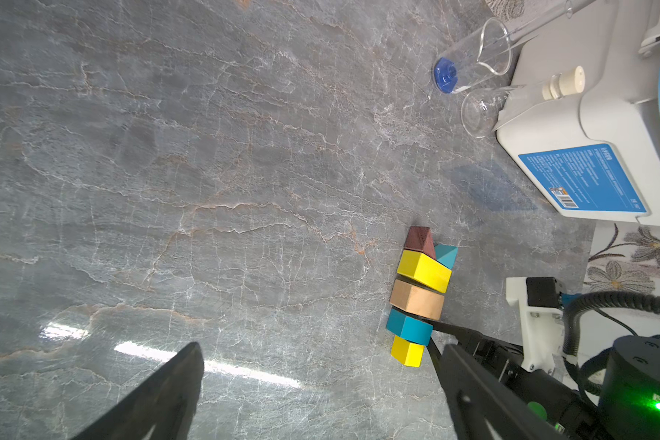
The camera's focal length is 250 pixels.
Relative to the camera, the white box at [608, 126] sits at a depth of 287 millimetres.
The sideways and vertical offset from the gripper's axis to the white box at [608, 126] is 340 millimetres right and 49 millimetres up.
